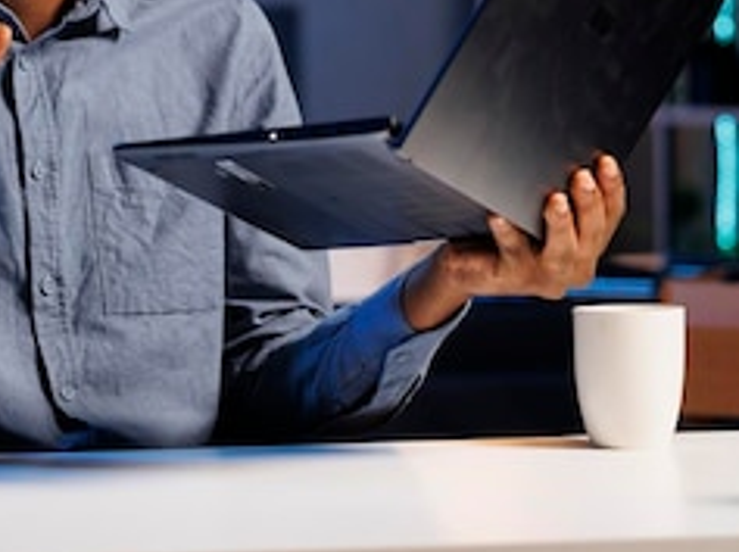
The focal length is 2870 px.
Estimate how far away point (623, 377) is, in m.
1.843
